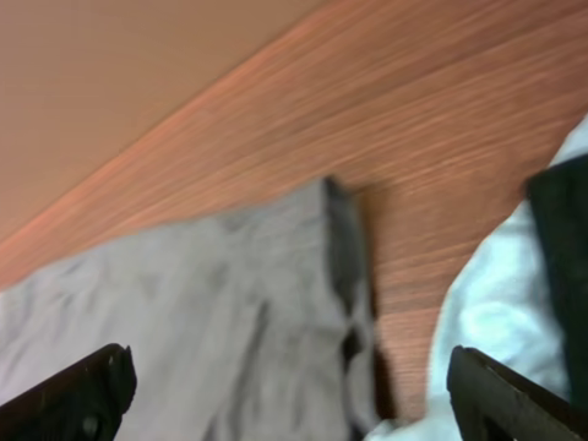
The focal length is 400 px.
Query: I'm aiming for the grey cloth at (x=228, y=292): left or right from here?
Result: Looks like left.
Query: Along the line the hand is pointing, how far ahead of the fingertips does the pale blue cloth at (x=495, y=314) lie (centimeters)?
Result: I'd say 5.2 centimeters.
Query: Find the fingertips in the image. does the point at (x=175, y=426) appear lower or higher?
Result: In the image, the point at (x=175, y=426) appears lower than the fingertips.
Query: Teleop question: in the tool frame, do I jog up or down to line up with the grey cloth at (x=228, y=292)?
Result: You'd move down.
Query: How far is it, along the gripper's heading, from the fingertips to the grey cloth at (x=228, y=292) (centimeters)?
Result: The grey cloth at (x=228, y=292) is 14.7 centimeters ahead.
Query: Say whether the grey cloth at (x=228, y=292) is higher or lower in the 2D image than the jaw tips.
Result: The grey cloth at (x=228, y=292) is higher in the 2D image.
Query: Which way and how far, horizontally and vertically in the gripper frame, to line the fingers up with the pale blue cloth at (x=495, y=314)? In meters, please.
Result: You'd move 0.078 meters right and 0.025 meters down.
